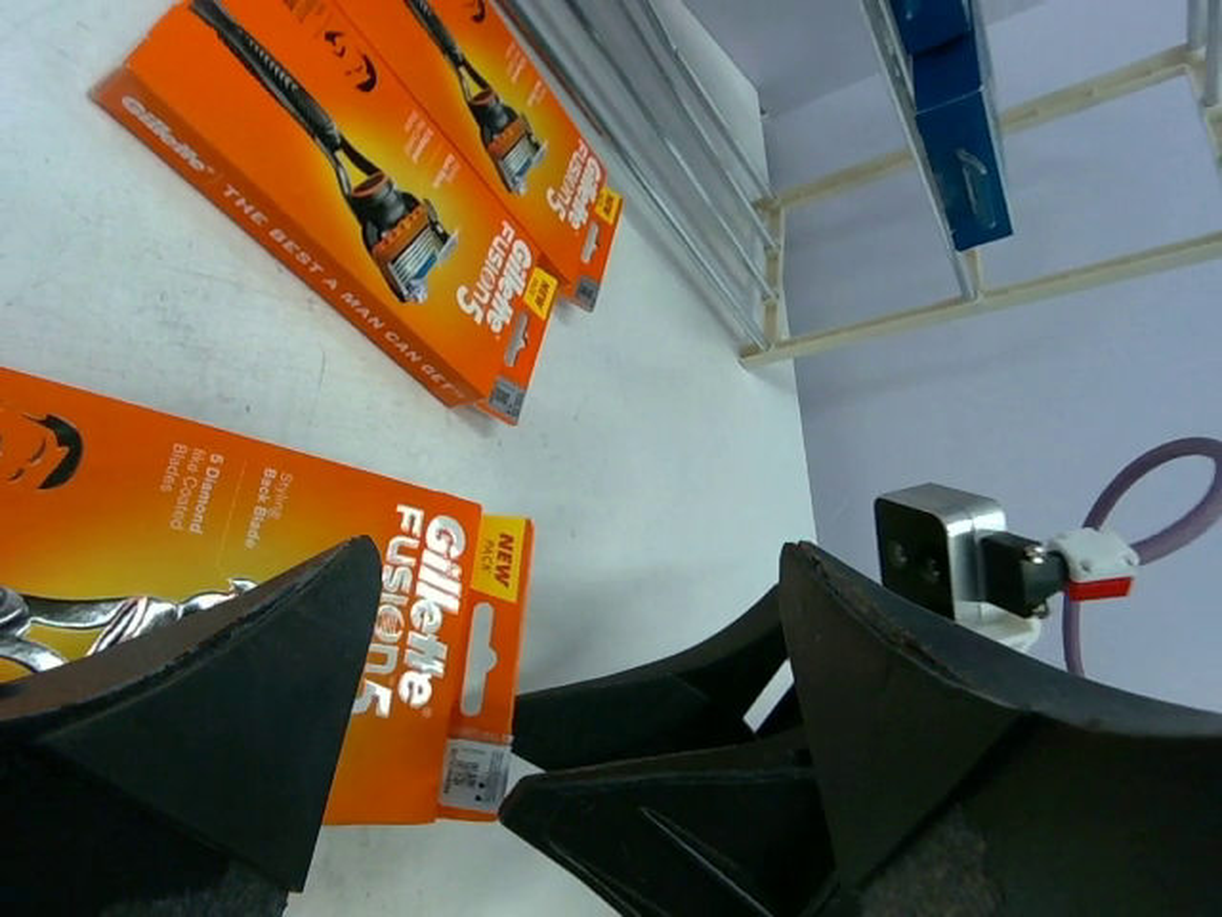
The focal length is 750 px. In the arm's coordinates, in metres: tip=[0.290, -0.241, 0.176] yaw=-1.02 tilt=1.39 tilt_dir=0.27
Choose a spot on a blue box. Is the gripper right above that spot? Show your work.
Blue box: pixel (951, 75)
Spot straight below the gripper: (166, 616)
Gap right in the image ~ 0.229 m
Gap up in the image ~ 0.297 m
Image right, in the arm's axes = (cos(yaw), sin(yaw)) = (cos(-1.02), sin(-1.02)) = (0.523, -0.852)
Image up, in the arm's axes = (-sin(yaw), cos(yaw)) = (0.852, 0.523)
Move = gap right * image right + gap up * image up = 0.229 * (0.523, -0.852) + 0.297 * (0.852, 0.523) = (0.373, -0.040) m
New position = tip + move = (0.290, -0.241) + (0.373, -0.040) = (0.663, -0.281) m
Length of the move = sqrt(0.373**2 + (-0.040)**2) = 0.375 m
Lined up (within 0.02 m)? 0.375 >= 0.02, so no
